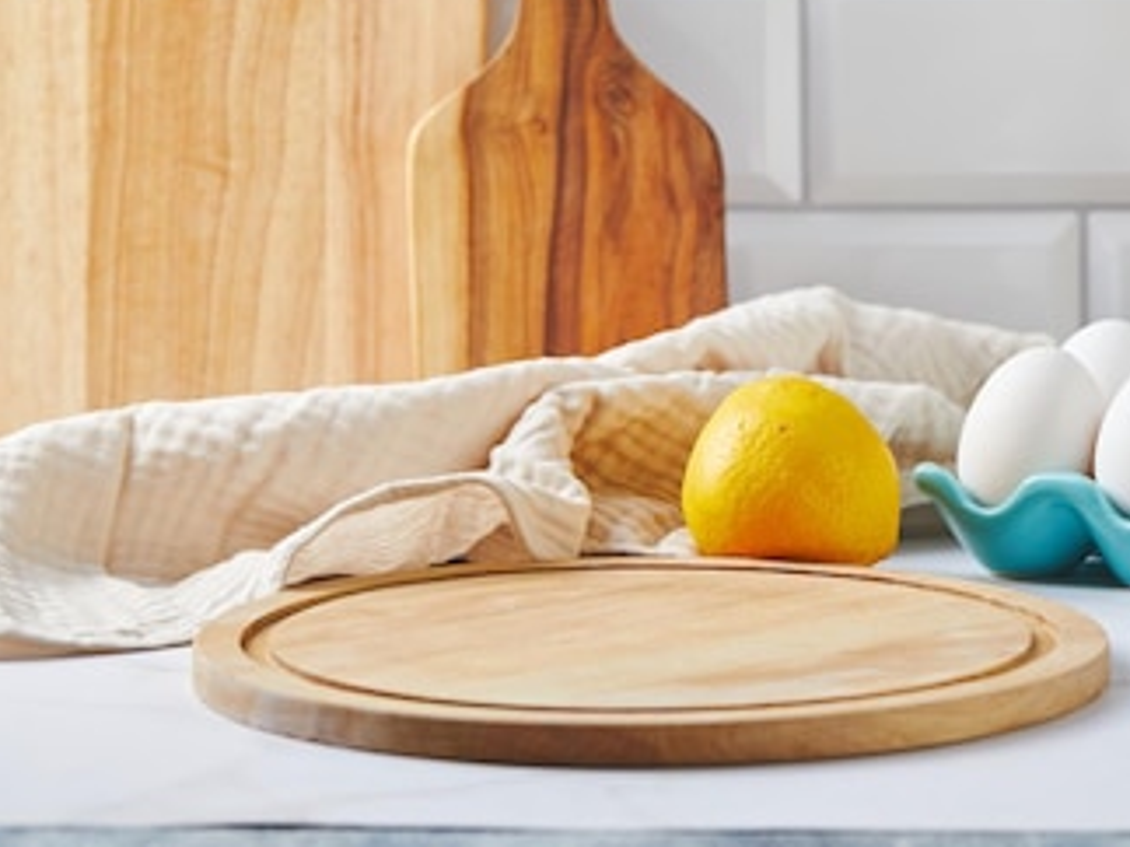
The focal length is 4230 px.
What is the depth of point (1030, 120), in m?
1.400
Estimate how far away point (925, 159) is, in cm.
140.0
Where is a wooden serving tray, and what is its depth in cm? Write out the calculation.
Pixel: (652, 659)
Edges: (197, 666), (1107, 659)
Size in the image = √((1107 - 197)² + (666 - 659)²) = 910 px
True size ≈ 22.4 cm
Depth = focal length × true size / size in the image = 4230 × 22.4 / 910 = 104.1 cm
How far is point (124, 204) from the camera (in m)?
1.363
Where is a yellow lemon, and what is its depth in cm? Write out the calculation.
Pixel: (792, 477)
Edges: (690, 456), (900, 502)
Size in the image = √((900 - 690)² + (502 - 456)²) = 215 px
True size ≈ 5.9 cm
Depth = focal length × true size / size in the image = 4230 × 5.9 / 215 = 116.1 cm
